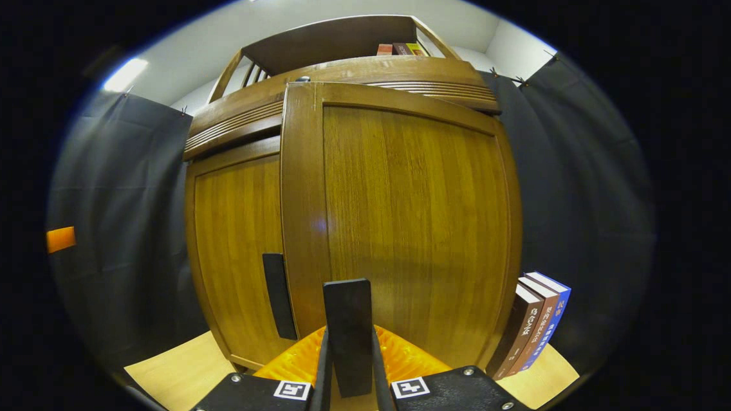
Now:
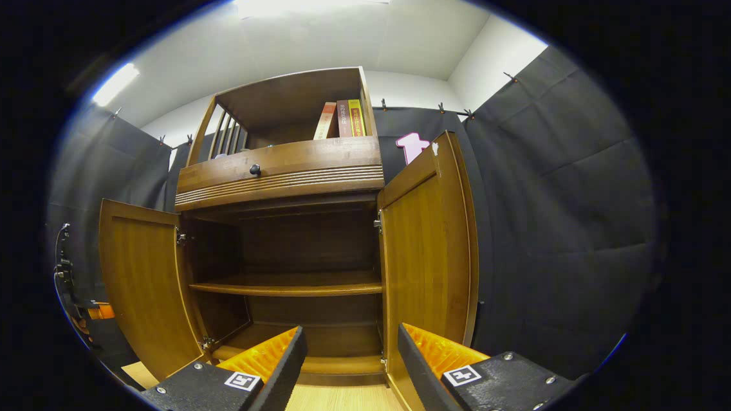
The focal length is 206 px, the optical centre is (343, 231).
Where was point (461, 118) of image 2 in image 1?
[516, 84]
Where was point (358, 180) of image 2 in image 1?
[465, 97]
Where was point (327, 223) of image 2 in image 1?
hidden
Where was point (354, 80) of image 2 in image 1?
[406, 28]
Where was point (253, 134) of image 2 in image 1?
hidden
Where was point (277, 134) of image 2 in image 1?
hidden
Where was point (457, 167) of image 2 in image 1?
moved
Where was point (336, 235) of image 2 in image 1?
hidden
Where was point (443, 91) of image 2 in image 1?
[486, 61]
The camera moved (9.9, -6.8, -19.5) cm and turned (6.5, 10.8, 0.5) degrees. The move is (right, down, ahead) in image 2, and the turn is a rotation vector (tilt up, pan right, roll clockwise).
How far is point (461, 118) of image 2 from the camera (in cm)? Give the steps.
In image 1: (516, 84)
Lens distortion: too large to triangulate
Estimated depth ≈ 107.3 cm
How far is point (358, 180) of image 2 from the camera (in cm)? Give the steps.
In image 1: (465, 97)
Lens distortion: too large to triangulate
Estimated depth ≈ 45.1 cm
